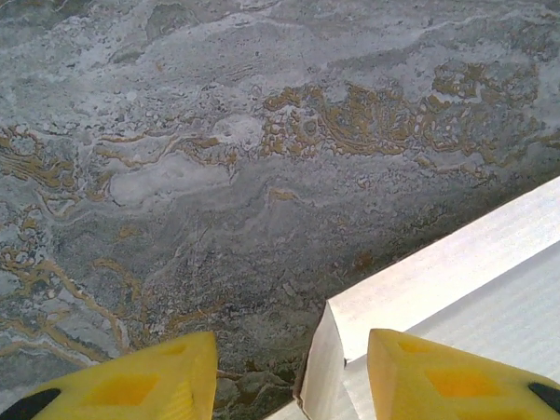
nearest to cam (the spot at pixel <13, 212>|the spot at pixel <528, 178>)	The spot at pixel <13, 212>
distance camera to the spot at pixel <195, 196>	12.7 cm
measured depth of the spot at pixel <530, 210>	12.3 cm
